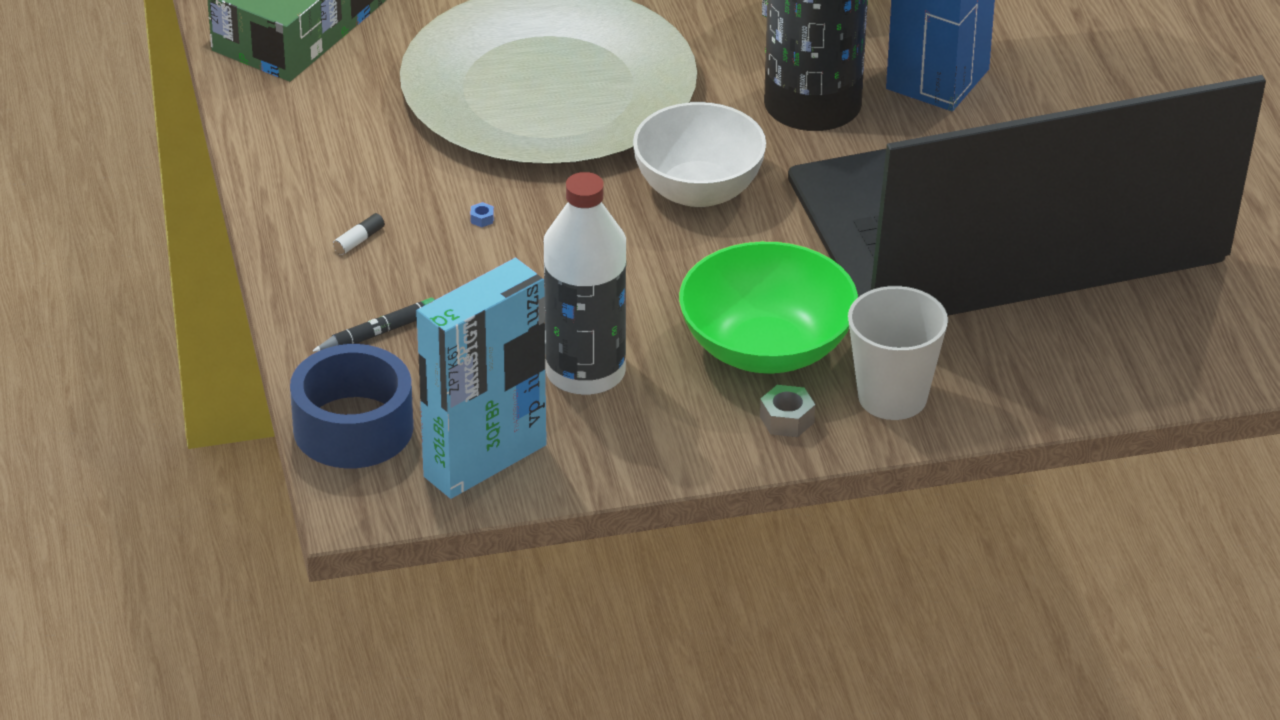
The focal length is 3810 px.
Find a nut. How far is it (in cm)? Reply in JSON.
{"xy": [787, 402], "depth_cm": 309.7}
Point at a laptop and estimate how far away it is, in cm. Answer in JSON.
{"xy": [1042, 198], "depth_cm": 312.2}
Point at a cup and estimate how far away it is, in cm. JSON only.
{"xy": [895, 349], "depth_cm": 303.1}
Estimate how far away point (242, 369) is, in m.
4.185
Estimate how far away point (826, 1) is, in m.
3.296
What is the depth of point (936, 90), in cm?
340.4
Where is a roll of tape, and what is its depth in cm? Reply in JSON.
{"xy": [356, 430], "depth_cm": 302.1}
